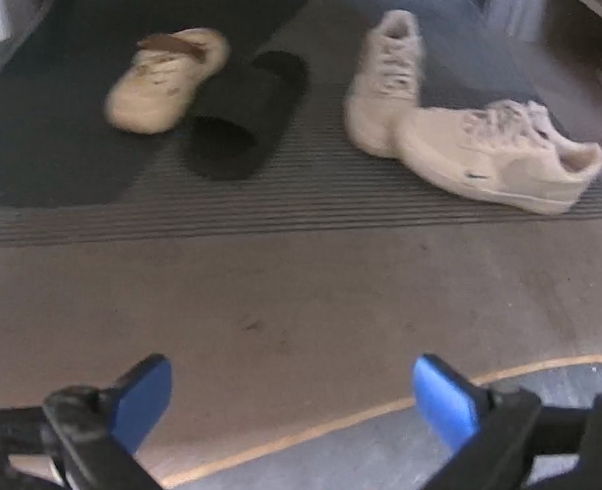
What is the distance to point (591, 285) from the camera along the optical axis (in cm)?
52.9

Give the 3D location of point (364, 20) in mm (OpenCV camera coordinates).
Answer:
(126, -450, 907)

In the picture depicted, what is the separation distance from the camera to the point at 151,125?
0.622 m

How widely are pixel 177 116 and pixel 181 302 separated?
0.287 meters

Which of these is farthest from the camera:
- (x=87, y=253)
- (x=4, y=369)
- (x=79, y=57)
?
(x=79, y=57)

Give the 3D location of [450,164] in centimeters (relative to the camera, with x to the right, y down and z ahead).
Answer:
(17.9, -9.6, 56.4)

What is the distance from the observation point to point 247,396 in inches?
16.79

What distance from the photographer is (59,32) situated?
0.800m

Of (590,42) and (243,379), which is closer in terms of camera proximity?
(243,379)

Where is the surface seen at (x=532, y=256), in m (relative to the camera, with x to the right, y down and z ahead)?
(0.281, 0.014, 0.551)

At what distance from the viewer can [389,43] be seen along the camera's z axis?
654 millimetres

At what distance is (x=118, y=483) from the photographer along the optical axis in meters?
0.065

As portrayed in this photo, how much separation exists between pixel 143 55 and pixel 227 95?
6.05 inches

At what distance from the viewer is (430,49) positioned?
85.4 centimetres

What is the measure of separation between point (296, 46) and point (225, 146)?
12.01 inches

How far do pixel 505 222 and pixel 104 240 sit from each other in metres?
0.483

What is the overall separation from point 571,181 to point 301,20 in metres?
0.601

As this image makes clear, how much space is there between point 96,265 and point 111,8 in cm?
64.9

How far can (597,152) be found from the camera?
1.744ft

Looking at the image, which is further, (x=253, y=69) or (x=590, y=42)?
(x=590, y=42)

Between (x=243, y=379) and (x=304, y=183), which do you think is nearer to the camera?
(x=243, y=379)

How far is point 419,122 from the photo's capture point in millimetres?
573

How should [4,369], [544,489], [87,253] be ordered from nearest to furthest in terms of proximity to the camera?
[544,489]
[4,369]
[87,253]
